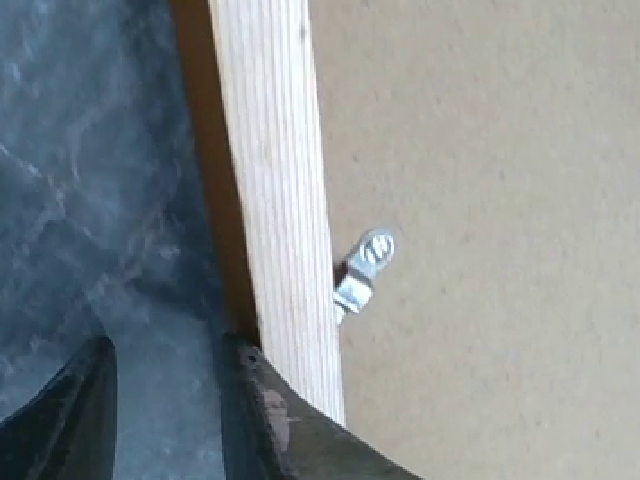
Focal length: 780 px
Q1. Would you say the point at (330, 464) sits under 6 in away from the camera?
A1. Yes.

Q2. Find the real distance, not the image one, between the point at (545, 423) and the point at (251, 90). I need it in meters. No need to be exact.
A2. Close to 0.13 m.

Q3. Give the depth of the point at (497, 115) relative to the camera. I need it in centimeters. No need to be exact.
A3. Its depth is about 16 cm.

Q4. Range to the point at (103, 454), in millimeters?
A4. Around 113 mm.

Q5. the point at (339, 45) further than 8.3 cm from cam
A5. Yes.

